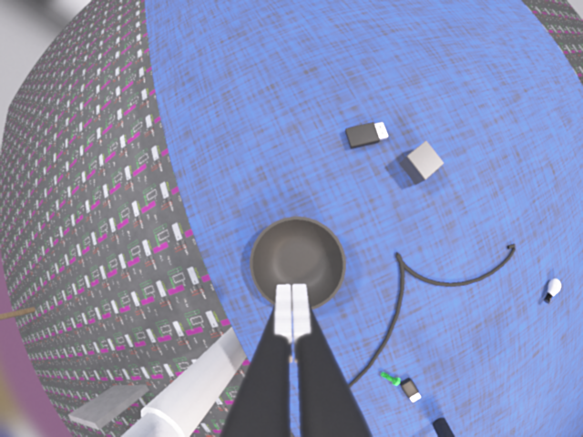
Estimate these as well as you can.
What is the true 3D distance from the bolt at (391, 378) to the bulb at (552, 289) in m?
Close to 0.258 m.
Depth estimate for the cube at (421, 163), please. Measure in m.
It's roughly 0.209 m from the lens.
Tell me the distance between the camera and the spot at pixel (389, 149). Measure in m.
It's about 0.243 m away.
what depth is the bowl at (298, 259) at
Measure in m.
0.249 m.
